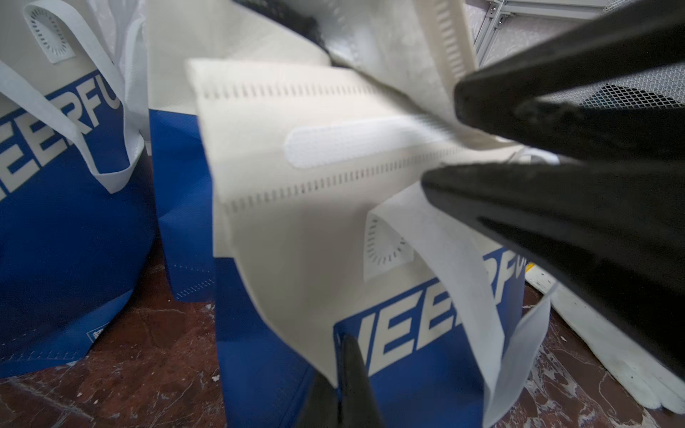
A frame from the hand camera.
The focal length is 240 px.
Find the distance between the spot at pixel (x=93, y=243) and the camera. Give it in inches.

7.5in

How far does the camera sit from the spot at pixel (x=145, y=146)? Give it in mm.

239mm

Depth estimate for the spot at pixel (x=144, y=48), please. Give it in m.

0.172m

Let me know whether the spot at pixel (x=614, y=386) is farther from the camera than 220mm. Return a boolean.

true

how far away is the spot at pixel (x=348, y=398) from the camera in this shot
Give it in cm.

6.5cm

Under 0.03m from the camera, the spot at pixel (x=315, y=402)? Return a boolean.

false

